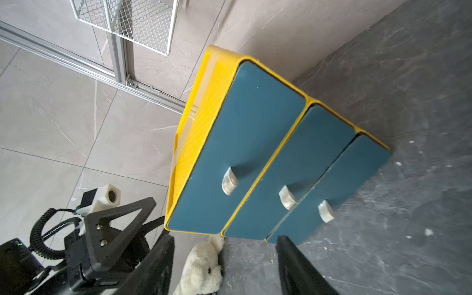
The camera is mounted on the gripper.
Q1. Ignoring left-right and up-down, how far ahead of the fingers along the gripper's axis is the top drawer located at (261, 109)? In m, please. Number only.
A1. 0.069

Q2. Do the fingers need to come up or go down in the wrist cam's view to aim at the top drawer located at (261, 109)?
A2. up

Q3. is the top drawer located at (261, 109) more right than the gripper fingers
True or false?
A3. true

